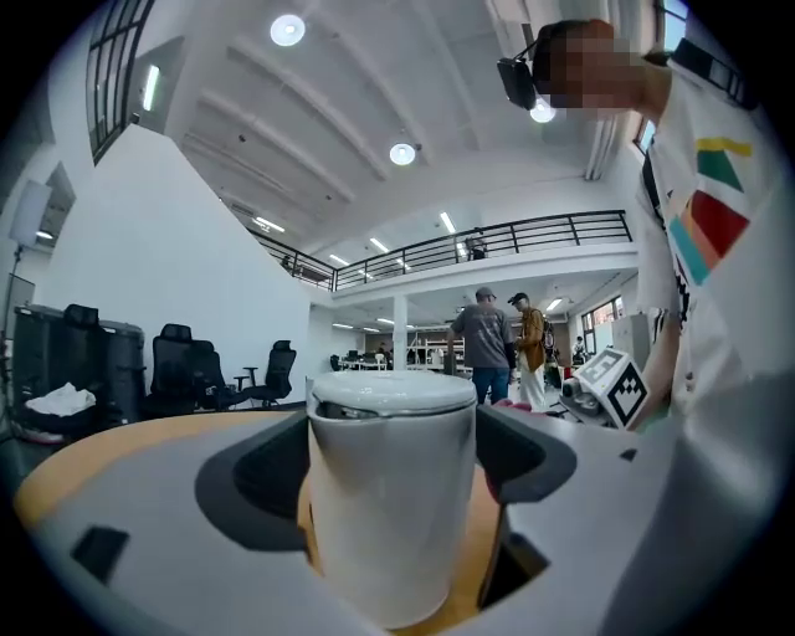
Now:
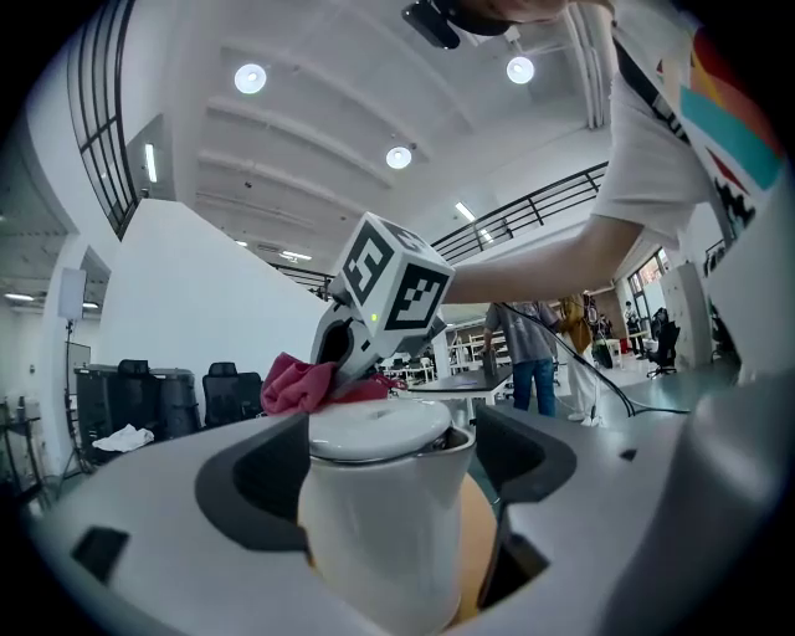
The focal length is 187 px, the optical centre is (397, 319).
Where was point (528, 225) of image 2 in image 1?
[504, 249]
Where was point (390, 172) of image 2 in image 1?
[389, 165]
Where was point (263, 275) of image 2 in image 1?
[239, 239]
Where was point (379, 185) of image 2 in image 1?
[373, 175]
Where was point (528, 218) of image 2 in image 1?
[506, 243]
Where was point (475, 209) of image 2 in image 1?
[458, 222]
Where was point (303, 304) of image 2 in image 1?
[273, 278]
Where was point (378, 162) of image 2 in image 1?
[380, 152]
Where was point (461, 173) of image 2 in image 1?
[455, 185]
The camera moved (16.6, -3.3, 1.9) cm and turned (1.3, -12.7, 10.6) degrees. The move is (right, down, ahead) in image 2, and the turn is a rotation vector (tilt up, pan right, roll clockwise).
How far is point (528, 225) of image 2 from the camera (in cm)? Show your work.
Match in image 1: (504, 249)
Lens distortion: too large to triangulate
Depth ≈ 329.2 cm
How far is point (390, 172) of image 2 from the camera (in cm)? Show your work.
Match in image 1: (389, 165)
Lens distortion: too large to triangulate
Depth ≈ 506.6 cm
